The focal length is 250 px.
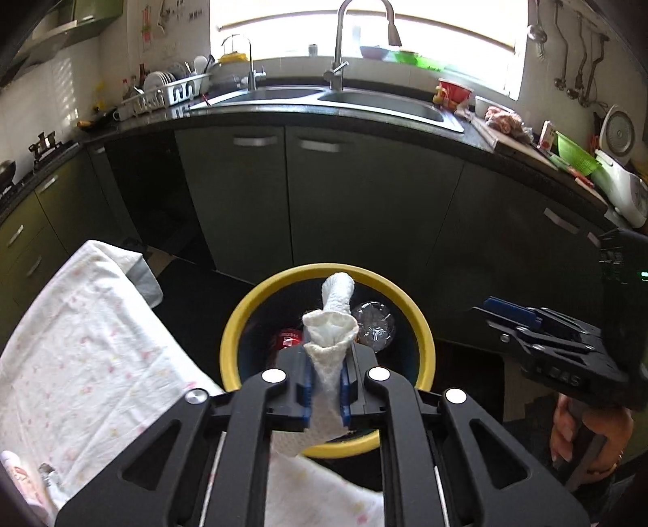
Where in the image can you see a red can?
[288, 338]

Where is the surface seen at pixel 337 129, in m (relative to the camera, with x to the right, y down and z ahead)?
(0.034, -0.289, 0.469)

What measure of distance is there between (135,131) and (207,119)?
1.338 feet

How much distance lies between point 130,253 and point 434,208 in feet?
2.087

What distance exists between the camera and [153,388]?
0.529 ft

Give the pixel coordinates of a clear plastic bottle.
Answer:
[374,324]

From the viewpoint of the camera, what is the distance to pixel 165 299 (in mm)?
1019

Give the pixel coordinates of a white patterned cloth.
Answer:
(81, 345)

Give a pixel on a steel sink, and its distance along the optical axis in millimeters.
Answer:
[364,100], 708 millimeters

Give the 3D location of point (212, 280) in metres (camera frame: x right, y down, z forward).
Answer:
(-0.510, 0.061, 1.089)

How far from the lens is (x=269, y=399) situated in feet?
0.218

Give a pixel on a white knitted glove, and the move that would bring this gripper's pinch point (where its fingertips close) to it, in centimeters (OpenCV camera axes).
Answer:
[332, 320], offset (0.5, -1.2, -2.6)

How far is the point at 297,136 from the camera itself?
0.509 meters

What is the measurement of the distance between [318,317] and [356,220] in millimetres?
546

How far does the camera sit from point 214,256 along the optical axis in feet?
3.271

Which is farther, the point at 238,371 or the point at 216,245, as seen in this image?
the point at 216,245

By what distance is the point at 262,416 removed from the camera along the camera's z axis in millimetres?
57

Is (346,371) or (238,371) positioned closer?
(346,371)

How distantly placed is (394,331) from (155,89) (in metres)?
1.280

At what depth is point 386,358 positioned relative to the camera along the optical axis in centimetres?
29.6

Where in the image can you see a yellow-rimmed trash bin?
[239,324]

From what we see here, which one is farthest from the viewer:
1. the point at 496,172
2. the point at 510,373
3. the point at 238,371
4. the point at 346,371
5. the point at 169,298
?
the point at 169,298

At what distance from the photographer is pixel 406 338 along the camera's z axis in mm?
280
